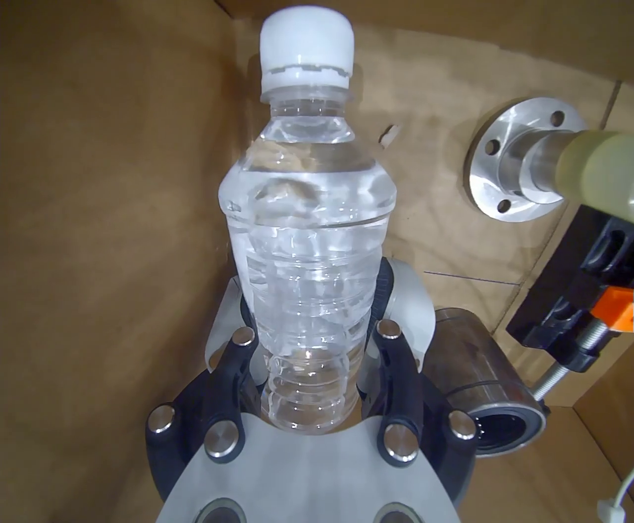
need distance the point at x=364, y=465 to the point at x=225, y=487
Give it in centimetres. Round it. roughly 3 centimetres
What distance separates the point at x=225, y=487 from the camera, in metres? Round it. 0.05 metres.
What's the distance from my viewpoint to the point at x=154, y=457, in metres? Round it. The depth is 0.06 metres.
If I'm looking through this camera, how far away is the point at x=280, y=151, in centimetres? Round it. Estimated at 8 centimetres.
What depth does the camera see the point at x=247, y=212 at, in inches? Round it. It's 3 inches away.
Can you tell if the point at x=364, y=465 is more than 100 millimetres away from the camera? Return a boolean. false
